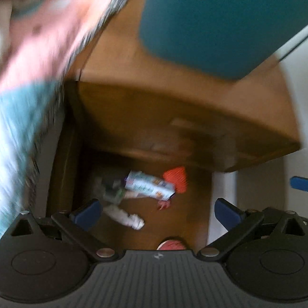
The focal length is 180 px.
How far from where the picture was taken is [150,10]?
0.543 feet

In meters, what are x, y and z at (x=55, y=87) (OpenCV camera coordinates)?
(-0.142, -0.095, 0.212)

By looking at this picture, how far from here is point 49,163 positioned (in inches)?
12.03

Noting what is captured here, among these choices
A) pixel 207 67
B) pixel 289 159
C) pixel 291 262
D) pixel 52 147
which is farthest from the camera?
pixel 289 159

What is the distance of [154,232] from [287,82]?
66.7 centimetres

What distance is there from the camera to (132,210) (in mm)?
634

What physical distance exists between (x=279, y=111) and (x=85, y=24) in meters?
0.397

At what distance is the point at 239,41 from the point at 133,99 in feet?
0.575

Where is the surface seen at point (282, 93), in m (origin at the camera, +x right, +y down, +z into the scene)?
(0.289, -0.138, 0.301)

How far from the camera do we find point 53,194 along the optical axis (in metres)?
0.327

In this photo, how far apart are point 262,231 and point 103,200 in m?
0.589

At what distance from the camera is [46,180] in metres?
0.297

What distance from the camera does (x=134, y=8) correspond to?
9.89 inches

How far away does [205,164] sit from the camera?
582 mm

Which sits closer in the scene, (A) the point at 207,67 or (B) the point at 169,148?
(A) the point at 207,67

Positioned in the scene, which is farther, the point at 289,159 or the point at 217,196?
the point at 217,196

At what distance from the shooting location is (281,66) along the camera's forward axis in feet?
1.105
